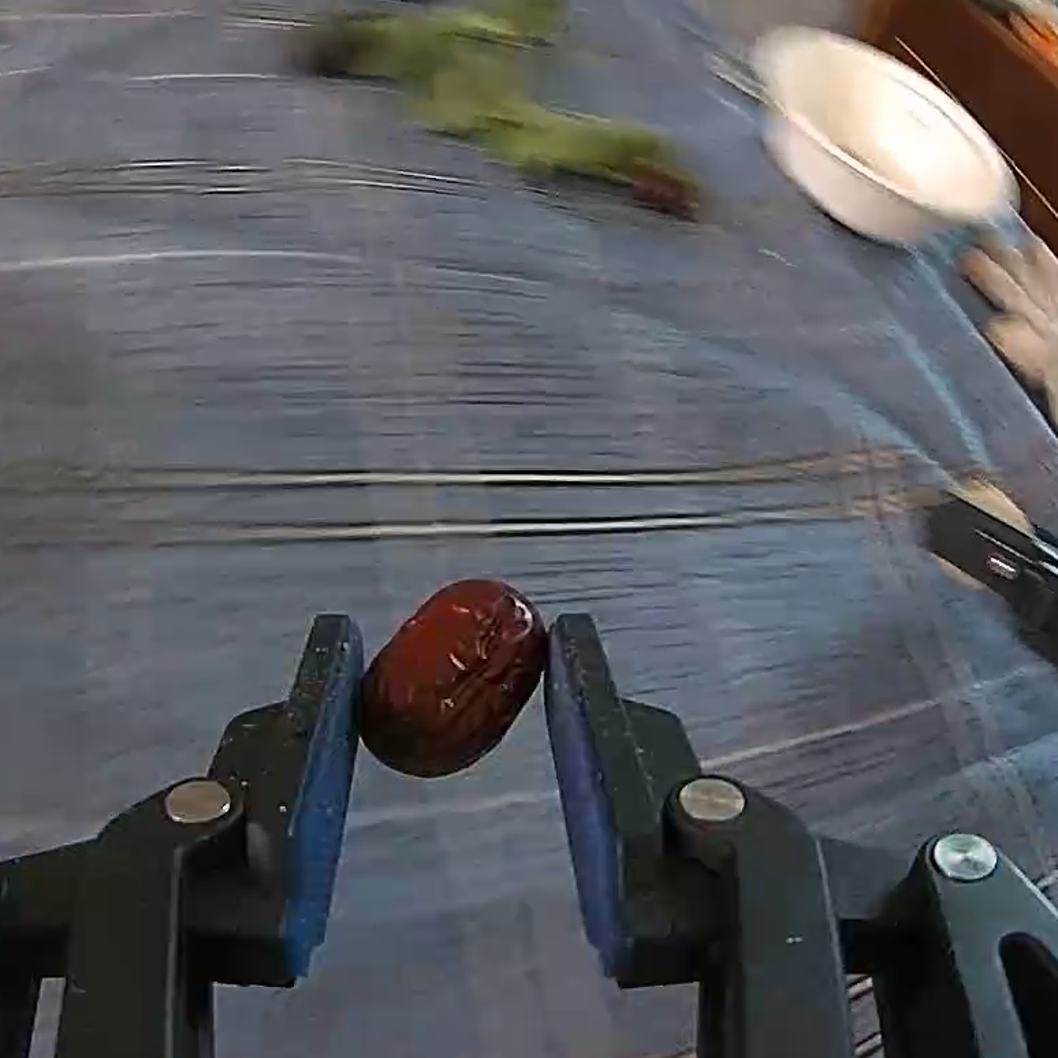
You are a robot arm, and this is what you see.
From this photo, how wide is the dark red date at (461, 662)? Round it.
2 centimetres
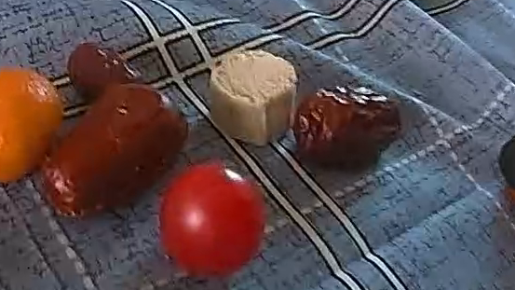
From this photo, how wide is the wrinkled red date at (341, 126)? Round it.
3 centimetres
